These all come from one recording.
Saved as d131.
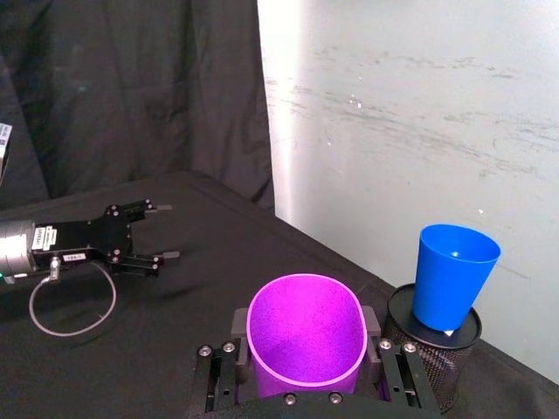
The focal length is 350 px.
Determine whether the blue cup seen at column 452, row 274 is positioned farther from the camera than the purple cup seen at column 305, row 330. Yep
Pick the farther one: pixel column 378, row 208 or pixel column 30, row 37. Pixel column 378, row 208
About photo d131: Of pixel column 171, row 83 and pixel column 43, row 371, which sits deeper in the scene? Pixel column 171, row 83
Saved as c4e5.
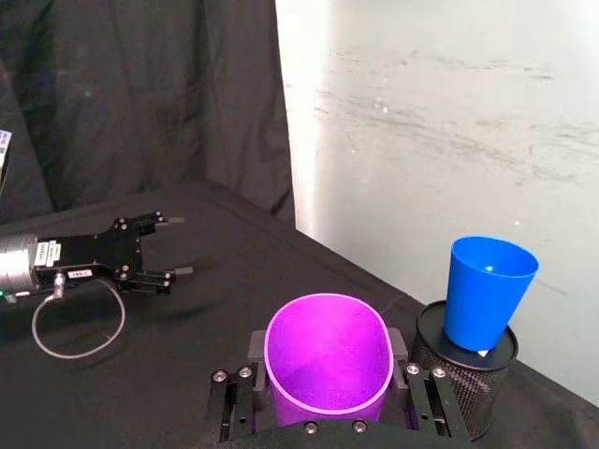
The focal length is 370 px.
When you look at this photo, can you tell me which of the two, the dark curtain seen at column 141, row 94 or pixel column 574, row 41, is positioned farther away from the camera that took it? The dark curtain seen at column 141, row 94
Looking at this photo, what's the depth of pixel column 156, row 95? Approx. 78.7cm
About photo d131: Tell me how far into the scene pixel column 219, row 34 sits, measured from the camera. Approx. 82.2cm
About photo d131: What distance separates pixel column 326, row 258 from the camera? Approx. 56.6cm
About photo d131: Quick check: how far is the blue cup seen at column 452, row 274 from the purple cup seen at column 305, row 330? Approx. 16.1cm
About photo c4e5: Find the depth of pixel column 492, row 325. Approx. 28.7cm
